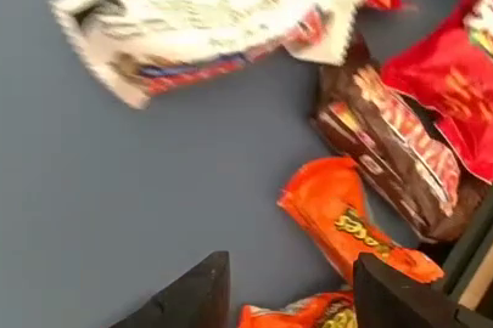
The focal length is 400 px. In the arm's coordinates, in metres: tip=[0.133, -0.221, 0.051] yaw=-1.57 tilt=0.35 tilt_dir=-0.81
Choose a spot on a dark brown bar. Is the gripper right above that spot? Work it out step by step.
Dark brown bar: at (390, 154)
Going straight down, the gripper lands at: (246, 226)
Offset right in the image ≈ 0.054 m
Offset up in the image ≈ 0.031 m
Image right, in the arm's axes = (cos(yaw), sin(yaw)) = (cos(-1.57), sin(-1.57)) = (0.001, -1.000)
Image up, in the arm's axes = (-sin(yaw), cos(yaw)) = (1.000, 0.001)
Move = offset right × image right + offset up × image up = 0.054 × (0.001, -1.000) + 0.031 × (1.000, 0.001) = (0.031, -0.054) m
New position = tip + move = (0.133, -0.221) + (0.031, -0.054) = (0.164, -0.275) m
Distance to move = √(0.031² + (-0.054)²) = 0.062 m
Lined up (within 0.02 m)? 0.062 ≥ 0.02, so no
